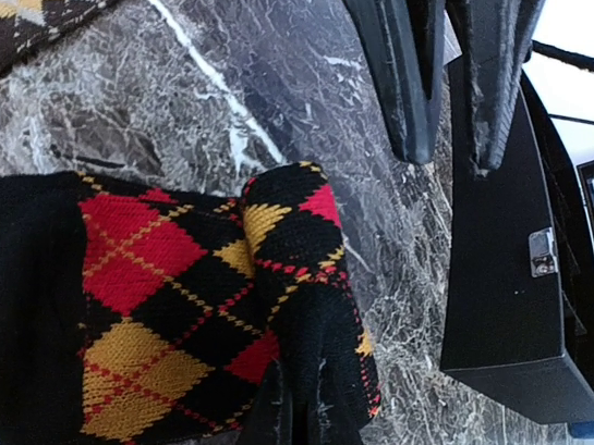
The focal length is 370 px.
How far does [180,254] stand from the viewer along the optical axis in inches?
4.22

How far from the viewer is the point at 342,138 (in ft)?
0.665

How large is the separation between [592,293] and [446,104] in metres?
0.270

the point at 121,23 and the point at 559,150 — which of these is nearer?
the point at 121,23

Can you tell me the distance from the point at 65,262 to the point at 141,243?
0.023 meters

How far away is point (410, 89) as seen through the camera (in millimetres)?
71

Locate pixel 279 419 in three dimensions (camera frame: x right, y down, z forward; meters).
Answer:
(-0.003, 0.038, 0.065)

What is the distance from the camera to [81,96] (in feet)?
0.370

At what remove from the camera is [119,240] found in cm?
9.8

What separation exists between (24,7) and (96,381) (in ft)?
0.434

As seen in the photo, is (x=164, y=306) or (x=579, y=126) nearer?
(x=164, y=306)

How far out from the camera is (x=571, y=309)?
268 millimetres

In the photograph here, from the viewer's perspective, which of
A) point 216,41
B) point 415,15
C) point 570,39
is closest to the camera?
point 415,15

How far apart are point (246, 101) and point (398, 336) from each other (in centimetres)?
13.9

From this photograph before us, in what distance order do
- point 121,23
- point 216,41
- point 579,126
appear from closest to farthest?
point 121,23
point 216,41
point 579,126

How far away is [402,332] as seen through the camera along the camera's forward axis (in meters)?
0.187

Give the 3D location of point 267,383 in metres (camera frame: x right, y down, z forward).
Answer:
(-0.006, 0.034, 0.074)

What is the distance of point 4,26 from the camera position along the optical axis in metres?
0.088

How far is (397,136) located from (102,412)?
0.099m

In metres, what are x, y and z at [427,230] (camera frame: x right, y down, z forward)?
(0.085, 0.005, 0.233)

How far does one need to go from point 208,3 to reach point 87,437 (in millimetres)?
193

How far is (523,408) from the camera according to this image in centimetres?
24.5

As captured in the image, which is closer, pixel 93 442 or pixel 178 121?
pixel 93 442
